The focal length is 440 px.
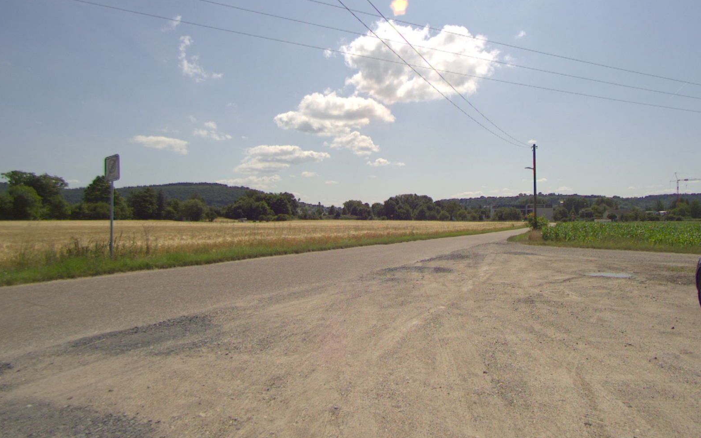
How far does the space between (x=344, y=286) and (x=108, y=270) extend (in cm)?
573

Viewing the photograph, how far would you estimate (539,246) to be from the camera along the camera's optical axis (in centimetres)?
2024

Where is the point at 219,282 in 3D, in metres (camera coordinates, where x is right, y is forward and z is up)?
(-2.66, 9.09, -1.25)

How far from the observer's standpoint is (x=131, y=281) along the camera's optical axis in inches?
351

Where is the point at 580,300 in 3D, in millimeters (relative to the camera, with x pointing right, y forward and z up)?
(4193, 7800, -1431)

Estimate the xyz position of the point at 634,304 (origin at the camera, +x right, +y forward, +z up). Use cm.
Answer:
(510, 762, -147)

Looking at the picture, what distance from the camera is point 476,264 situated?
13.2m

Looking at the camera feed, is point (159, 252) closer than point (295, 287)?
No

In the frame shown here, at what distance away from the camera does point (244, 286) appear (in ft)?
28.2

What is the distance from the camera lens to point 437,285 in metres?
9.53

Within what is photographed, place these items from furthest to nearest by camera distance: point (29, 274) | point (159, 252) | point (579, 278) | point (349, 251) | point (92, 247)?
point (349, 251) → point (159, 252) → point (92, 247) → point (579, 278) → point (29, 274)

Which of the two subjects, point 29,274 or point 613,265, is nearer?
point 29,274

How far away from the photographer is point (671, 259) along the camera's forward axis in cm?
1459

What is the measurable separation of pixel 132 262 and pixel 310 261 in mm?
4606

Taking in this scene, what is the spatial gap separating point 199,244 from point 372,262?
6334mm

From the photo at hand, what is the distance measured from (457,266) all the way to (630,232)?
1809cm

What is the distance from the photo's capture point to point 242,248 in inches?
580

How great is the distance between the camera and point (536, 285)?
31.2 ft

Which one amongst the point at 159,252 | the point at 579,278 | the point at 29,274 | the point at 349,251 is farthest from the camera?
the point at 349,251

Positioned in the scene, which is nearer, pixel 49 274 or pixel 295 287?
pixel 295 287

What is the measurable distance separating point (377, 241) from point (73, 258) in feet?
46.1

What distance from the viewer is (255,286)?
28.4ft

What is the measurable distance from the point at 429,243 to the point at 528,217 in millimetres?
24198
